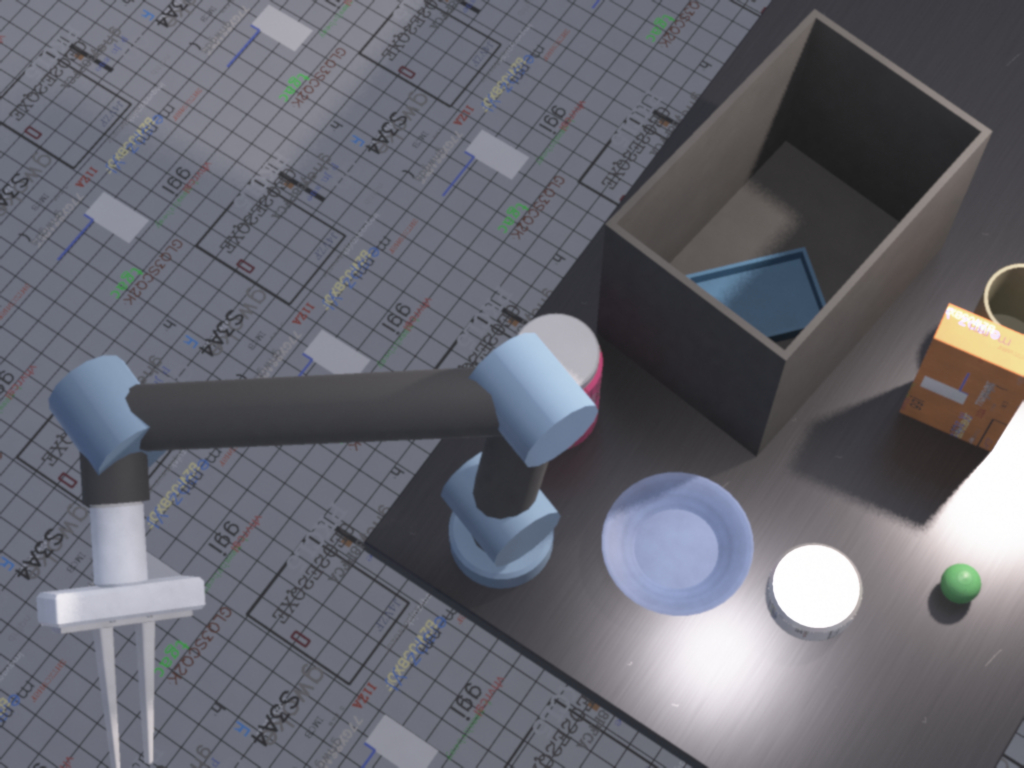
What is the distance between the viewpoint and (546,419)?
147.3cm

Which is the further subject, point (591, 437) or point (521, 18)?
point (521, 18)

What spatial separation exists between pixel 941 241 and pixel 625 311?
34.0 cm

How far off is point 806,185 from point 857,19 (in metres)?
0.215

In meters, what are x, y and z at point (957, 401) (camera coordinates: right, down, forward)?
(0.412, 0.016, 1.747)

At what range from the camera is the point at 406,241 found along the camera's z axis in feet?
8.811

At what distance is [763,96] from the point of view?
1.770 meters

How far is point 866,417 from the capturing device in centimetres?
181.8

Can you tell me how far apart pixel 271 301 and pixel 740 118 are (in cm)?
105.5

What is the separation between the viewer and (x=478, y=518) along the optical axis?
1655mm

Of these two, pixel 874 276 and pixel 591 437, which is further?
pixel 591 437

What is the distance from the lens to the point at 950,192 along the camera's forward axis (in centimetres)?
172.2

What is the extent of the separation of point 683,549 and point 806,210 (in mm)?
386

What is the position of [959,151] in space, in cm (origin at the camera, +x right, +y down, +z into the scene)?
(41.1, -21.4, 173.8)

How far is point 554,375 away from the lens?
4.898 feet

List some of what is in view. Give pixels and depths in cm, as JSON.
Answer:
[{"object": "plate", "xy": [677, 544], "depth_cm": 176.2}, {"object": "ball", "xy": [960, 583], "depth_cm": 171.3}]

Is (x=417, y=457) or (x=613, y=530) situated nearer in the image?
(x=613, y=530)

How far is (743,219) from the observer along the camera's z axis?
1.903m
